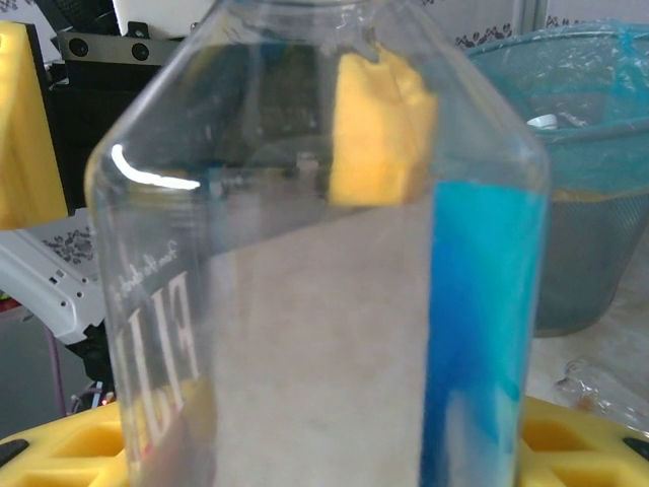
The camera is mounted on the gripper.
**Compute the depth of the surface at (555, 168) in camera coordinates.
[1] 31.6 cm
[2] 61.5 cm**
1

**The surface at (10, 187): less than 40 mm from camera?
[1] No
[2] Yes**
1

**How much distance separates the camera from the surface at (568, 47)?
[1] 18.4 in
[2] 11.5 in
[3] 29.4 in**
1

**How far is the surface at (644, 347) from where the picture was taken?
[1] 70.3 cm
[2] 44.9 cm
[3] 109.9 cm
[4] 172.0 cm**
2

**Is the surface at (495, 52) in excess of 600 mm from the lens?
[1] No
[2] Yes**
1

